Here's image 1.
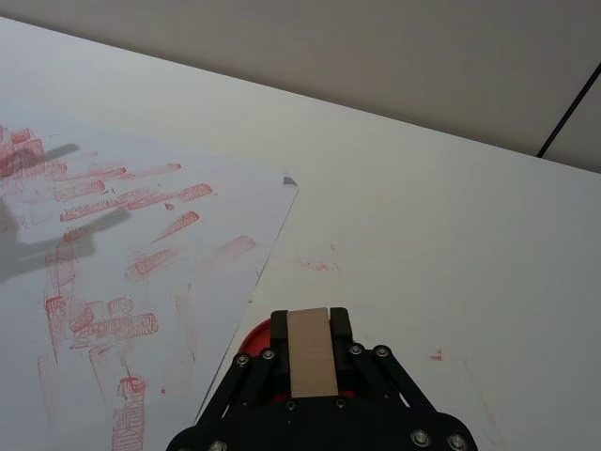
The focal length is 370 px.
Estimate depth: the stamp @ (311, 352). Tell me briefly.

Depth: 14.6cm.

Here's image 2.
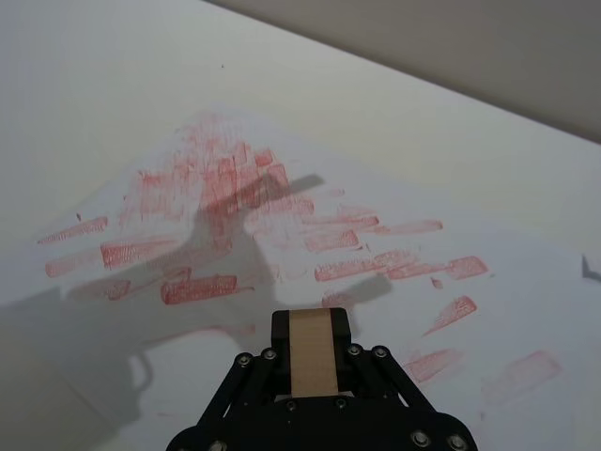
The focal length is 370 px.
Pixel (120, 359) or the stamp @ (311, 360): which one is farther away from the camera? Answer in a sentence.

That's pixel (120, 359).

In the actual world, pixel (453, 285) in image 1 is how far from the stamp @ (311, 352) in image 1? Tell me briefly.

Somewhere around 11.9cm.

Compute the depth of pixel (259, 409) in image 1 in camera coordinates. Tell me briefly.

Maybe 11.2cm.

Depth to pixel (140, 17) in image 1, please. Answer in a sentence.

I'd estimate 37.3cm.

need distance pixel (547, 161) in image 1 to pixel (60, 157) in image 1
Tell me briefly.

Just about 38.0cm.

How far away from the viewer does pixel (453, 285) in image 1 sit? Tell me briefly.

Roughly 22.4cm from the viewpoint.

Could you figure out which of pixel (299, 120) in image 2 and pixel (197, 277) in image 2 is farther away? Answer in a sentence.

Pixel (299, 120) in image 2 is the more distant one.

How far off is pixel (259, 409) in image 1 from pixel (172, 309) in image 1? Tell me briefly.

roughly 11.3cm

